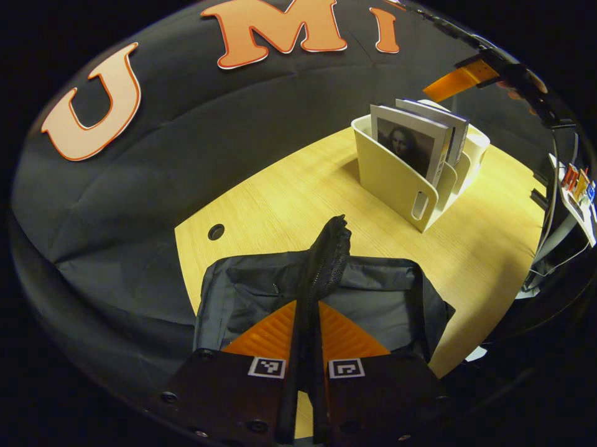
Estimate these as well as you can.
The soft black fabric schoolbag at x=337, y=297 sits 31.4 cm from the camera.
Along the camera's viewing axis, the spot at x=194, y=309 is 41.5 cm out.
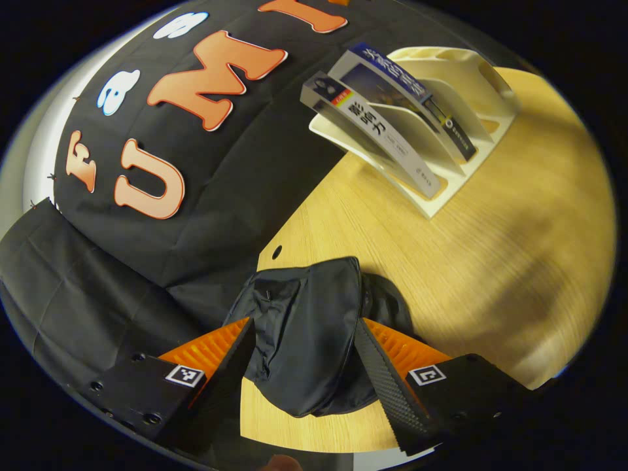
The white-spined book at x=375, y=134 sits 23.0 cm from the camera.
Along the camera's viewing axis, the wooden table at x=473, y=261 is 18.8 cm out.
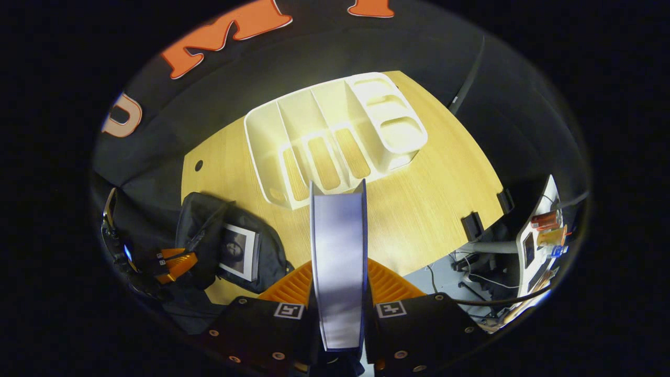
The grey-toned cover at x=239, y=252 sits 34.7 cm from the camera.
Along the camera's viewing axis, the light wooden table at x=435, y=193 is 37.2 cm out.
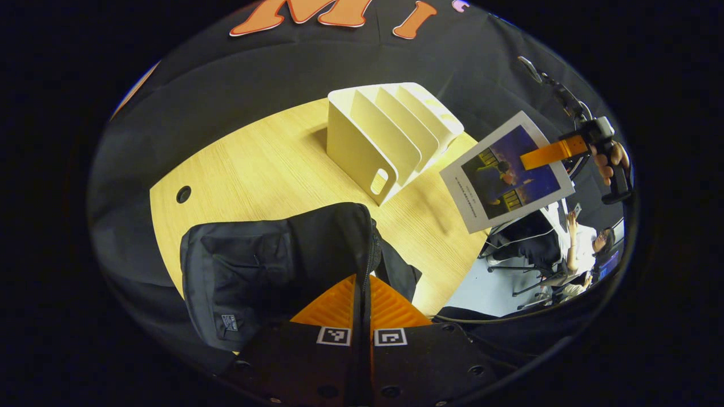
The spot at x=411, y=244 sits 40.0 cm from the camera.
Along the camera's viewing axis, the spot at x=413, y=285 is 34.1 cm out.
